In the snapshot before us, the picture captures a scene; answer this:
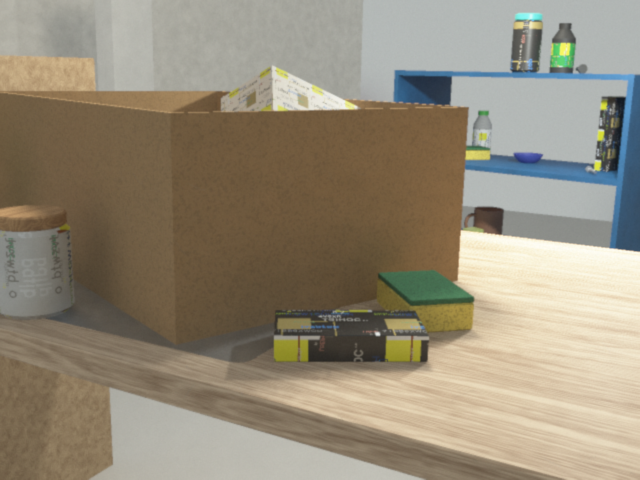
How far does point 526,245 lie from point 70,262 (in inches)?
27.28

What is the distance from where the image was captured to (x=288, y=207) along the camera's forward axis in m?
0.764

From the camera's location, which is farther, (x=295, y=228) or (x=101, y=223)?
(x=101, y=223)

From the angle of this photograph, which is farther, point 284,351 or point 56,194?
point 56,194

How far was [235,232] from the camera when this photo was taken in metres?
0.730

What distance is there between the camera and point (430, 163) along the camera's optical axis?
88.1cm

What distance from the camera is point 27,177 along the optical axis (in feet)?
3.354

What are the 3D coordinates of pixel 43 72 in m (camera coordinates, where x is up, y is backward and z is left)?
(0.337, -1.490, 0.556)

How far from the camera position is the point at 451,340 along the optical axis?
73.9 centimetres

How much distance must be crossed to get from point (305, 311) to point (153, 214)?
0.578ft

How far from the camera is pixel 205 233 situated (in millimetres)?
709

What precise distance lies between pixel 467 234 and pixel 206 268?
623mm

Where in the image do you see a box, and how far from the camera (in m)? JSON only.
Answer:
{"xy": [349, 336], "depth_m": 0.672}

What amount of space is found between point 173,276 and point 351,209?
22.1 cm

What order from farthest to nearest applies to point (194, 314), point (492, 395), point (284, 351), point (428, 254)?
point (428, 254), point (194, 314), point (284, 351), point (492, 395)

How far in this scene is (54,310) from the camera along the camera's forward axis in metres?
0.779

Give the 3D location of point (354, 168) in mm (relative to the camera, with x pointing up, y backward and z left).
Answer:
(78, -810, -38)

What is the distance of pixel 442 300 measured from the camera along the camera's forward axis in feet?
2.472
